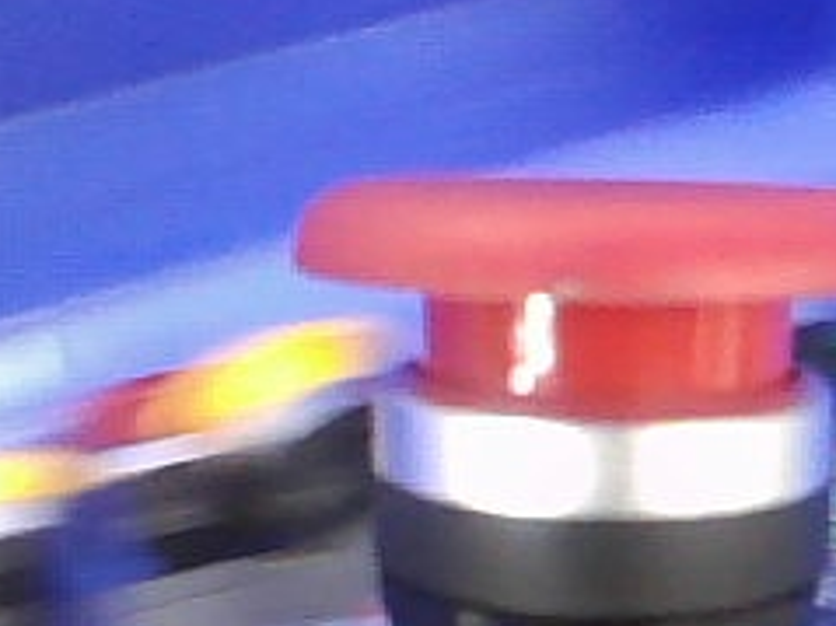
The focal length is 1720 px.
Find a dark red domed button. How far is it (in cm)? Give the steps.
Location: (589, 295)
Opposite edges: (605, 414), (612, 183)
Span in the image = √((612 − 605)² + (414 − 183)²) = 231 px
Physical span ≈ 1.3 cm
Distance from the camera = focal length × physical span ÷ span in the image = 1720 × 1.3 ÷ 231 = 9.7 cm
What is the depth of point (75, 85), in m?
0.35
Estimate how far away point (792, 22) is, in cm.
38.6
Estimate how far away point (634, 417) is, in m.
0.10
